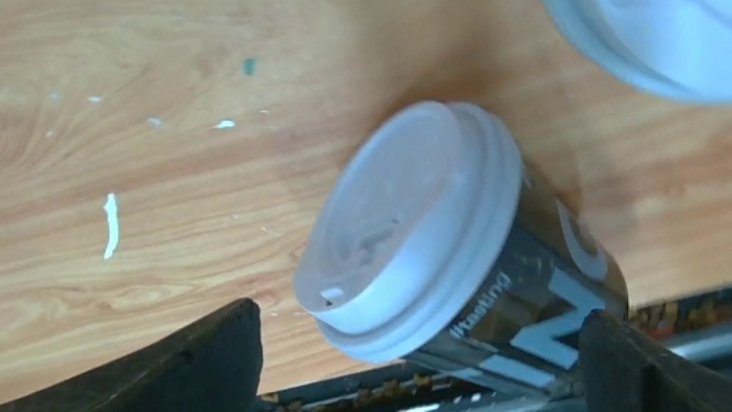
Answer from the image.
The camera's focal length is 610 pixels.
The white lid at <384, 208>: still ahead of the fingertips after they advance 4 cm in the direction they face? yes
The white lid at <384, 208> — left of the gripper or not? yes
